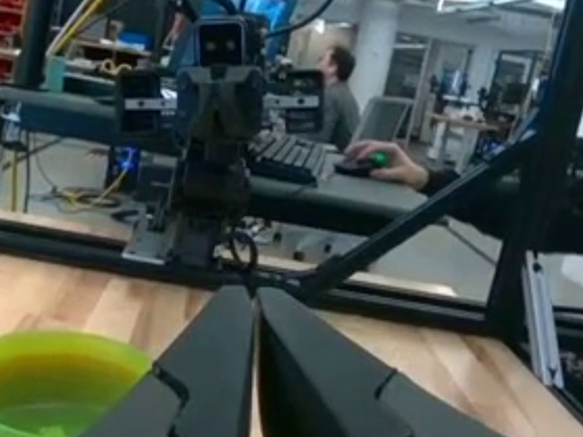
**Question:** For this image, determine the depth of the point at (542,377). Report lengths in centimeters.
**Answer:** 71

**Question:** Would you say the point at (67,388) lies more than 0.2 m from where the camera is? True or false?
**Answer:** true

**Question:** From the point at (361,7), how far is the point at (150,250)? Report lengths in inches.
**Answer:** 170

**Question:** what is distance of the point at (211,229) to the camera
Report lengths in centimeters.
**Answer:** 73

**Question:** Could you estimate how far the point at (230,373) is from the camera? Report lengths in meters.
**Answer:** 0.08

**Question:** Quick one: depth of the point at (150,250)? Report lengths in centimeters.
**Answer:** 70

